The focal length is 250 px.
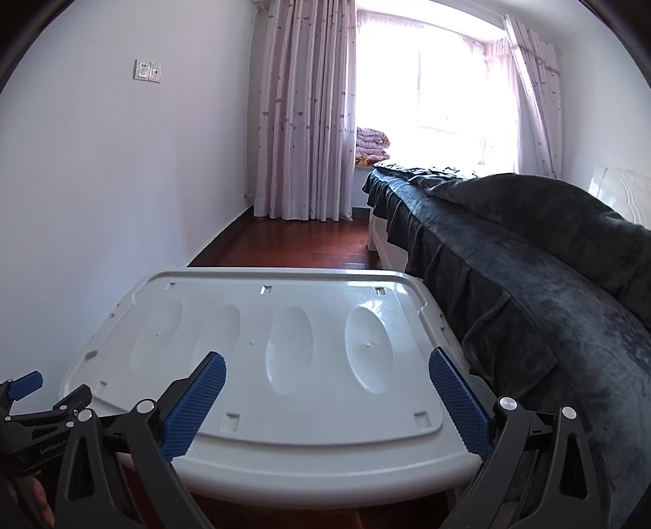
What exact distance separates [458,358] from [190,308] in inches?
18.35

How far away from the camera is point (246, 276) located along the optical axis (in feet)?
1.722

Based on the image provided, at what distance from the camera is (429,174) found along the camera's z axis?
0.867 m

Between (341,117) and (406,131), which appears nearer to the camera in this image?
(341,117)

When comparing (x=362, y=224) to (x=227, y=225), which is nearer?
(x=227, y=225)

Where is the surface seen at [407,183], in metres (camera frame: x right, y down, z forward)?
(0.306, -0.311, 0.886)

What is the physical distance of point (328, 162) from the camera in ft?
5.987

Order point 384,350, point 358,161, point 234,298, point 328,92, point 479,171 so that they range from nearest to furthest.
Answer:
point 384,350
point 234,298
point 328,92
point 358,161
point 479,171

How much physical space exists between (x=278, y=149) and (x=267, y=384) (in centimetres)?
186.2

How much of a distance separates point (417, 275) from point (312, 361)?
378 millimetres

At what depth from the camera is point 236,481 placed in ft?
0.538

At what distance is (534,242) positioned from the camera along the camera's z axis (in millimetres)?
363

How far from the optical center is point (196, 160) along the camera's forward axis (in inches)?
43.16

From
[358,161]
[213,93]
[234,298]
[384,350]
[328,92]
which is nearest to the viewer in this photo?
[384,350]

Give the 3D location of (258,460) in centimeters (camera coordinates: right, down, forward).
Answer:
(-7.0, 19.8, 19.2)

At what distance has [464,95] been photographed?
2053mm

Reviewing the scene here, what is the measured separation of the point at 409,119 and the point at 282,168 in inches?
57.27

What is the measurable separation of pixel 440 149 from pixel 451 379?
2863 millimetres

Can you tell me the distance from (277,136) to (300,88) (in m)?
0.431

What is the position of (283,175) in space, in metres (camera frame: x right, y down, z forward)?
(-0.331, -0.703, 1.890)

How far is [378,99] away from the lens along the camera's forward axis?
2082 mm

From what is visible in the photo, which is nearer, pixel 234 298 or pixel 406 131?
pixel 234 298

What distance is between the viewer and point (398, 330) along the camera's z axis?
1.276 ft
